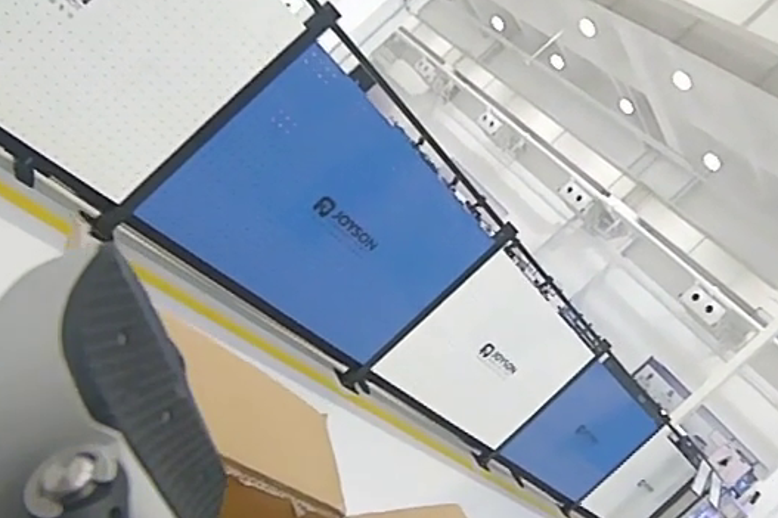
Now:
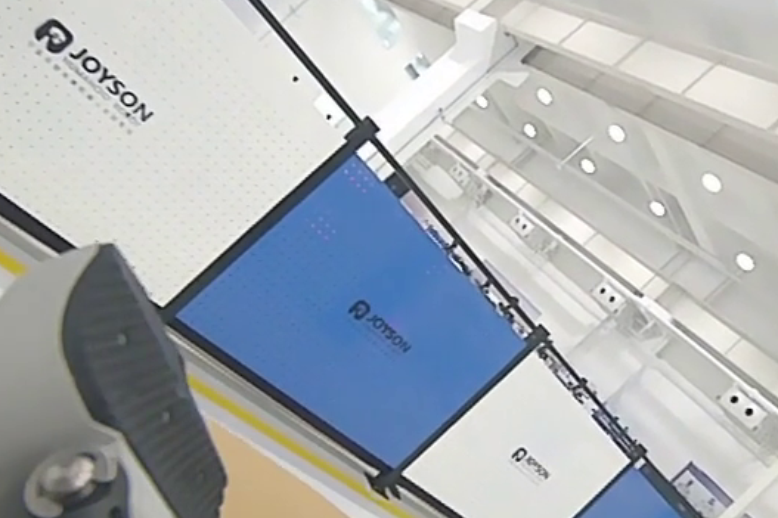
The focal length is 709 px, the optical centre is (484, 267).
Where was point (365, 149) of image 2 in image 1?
[326, 38]
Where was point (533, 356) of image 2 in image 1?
[501, 254]
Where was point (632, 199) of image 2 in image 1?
[601, 97]
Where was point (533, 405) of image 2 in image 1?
[501, 302]
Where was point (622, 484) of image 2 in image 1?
[586, 378]
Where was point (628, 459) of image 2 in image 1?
[592, 354]
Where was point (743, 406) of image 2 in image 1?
[704, 303]
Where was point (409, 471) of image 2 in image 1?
[378, 367]
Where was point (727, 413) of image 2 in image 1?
[688, 310]
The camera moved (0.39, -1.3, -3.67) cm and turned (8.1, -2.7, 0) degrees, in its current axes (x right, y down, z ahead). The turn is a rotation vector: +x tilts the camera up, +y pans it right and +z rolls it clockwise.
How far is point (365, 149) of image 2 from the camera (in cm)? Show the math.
Same point in image 1: (326, 38)
Lens distortion: small
Corrected for the turn = (326, 38) rotated by (-8.1, 2.7, 0) degrees = (366, 146)
Disparity in y = 146 - 149 = -3 px, too small to triangulate
Depth by eye ~ 275.5 cm
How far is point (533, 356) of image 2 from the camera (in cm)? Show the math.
Same point in image 1: (501, 254)
Lens distortion: small
Corrected for the turn = (501, 254) rotated by (-8.1, 2.7, 0) degrees = (535, 355)
Disparity in x = 535 - 533 = 2 px, too small to triangulate
Depth by eye ~ 368.2 cm
